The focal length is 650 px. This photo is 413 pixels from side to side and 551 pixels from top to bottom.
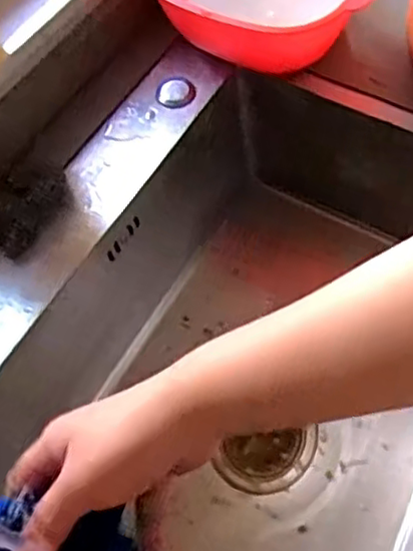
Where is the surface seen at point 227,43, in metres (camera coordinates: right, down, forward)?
(0.019, -0.222, 0.601)

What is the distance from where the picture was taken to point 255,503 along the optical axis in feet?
2.139

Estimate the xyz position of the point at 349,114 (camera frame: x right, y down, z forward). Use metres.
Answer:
(0.143, -0.161, 0.629)

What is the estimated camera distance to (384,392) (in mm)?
323

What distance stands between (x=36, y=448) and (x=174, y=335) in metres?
0.344

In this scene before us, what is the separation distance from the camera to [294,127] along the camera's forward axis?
0.694 meters

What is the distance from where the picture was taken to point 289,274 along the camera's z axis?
74.8 centimetres

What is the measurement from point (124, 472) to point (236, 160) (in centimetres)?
42.2

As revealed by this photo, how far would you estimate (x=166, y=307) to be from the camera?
2.431 ft

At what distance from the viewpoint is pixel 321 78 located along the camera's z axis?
63.3 centimetres

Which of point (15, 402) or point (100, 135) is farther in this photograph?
point (100, 135)

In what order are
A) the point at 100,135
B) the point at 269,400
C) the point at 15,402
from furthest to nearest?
the point at 100,135 → the point at 15,402 → the point at 269,400

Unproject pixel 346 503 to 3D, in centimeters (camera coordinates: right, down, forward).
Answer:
(13.4, 21.0, 64.7)

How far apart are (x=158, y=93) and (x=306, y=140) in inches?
6.82

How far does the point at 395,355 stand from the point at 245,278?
0.443 meters

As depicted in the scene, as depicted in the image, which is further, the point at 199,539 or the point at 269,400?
the point at 199,539

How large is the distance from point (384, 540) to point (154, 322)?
0.311 metres

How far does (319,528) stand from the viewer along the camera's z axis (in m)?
0.640

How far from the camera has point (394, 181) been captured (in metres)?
0.698

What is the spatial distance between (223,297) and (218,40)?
28.4 cm

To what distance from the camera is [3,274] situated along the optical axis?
1.887 ft

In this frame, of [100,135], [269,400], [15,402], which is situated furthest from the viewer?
[100,135]
